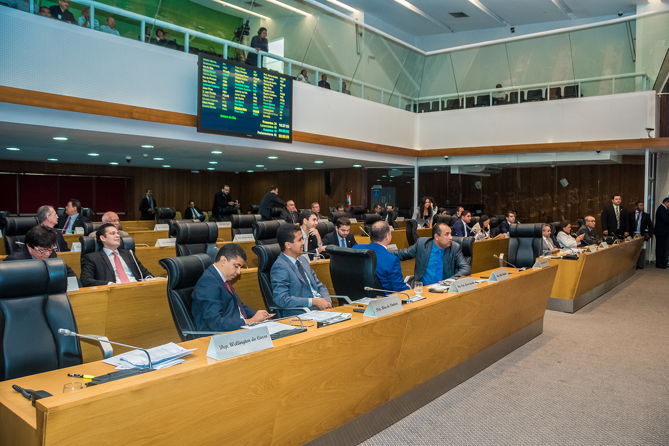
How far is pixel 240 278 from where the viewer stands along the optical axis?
4281 mm

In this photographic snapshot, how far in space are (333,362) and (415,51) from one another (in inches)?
455

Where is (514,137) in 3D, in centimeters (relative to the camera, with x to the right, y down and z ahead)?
(446, -211, 1141)

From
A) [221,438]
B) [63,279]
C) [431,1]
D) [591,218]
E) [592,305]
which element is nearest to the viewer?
[221,438]

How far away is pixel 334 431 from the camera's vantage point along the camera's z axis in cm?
247

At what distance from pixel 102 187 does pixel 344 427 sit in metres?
14.5

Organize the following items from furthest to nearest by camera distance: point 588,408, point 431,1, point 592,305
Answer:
point 431,1
point 592,305
point 588,408

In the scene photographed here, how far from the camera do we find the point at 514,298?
4.18 meters

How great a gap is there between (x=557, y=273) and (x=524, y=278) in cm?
213

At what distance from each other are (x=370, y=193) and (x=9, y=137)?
28.3 feet

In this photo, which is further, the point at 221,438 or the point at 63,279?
the point at 63,279

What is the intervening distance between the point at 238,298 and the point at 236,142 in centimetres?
544

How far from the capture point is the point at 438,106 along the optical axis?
41.2 feet

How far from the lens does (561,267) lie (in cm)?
600

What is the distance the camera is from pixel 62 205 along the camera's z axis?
14.1 meters

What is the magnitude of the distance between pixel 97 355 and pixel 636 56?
11.5 m

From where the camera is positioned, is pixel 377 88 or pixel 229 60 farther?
pixel 377 88

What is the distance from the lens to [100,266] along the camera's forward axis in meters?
4.03

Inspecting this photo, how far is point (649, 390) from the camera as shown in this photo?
3.65 m

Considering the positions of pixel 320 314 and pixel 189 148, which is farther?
pixel 189 148

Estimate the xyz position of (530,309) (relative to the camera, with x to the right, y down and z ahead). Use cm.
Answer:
(197, 87, 462)

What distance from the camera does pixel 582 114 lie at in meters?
10.5

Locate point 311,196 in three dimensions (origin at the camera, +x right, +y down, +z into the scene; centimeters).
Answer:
(-79, -92, 1569)
